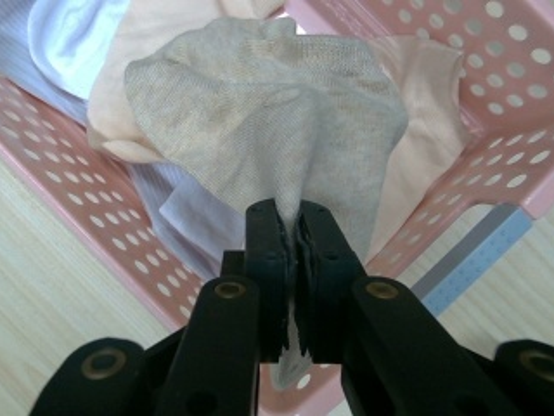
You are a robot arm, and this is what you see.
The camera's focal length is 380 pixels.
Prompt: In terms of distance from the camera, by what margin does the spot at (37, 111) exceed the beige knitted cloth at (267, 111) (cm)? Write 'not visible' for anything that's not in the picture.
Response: roughly 9.8 cm

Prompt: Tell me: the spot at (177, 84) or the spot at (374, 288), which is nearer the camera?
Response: the spot at (374, 288)

